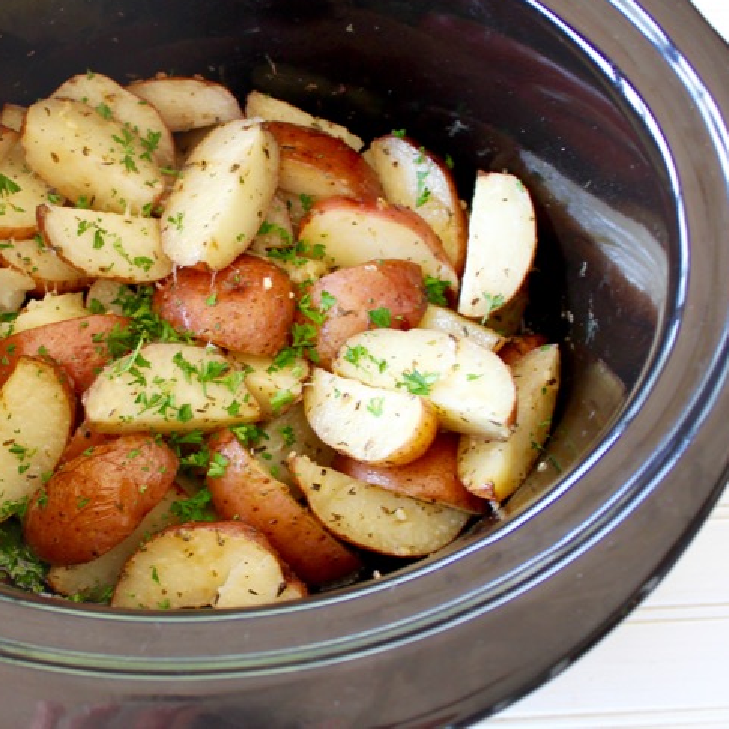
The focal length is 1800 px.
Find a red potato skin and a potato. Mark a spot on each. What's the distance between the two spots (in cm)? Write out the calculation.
Red potato skin: at (98, 498), depth ≈ 56.3 cm
Potato: at (205, 570), depth ≈ 55.6 cm
Gap in the image plane ≈ 4.0 cm
Depth gap = 56.3 - 55.6 = 0.7 cm
Straight-line distance = sqrt(gap in the image plane^2 + depth gap^2) = sqrt(4.0^2 + 0.7^2) = 4.1 cm
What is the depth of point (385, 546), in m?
0.575
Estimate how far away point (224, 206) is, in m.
0.610
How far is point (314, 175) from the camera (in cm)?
64.3
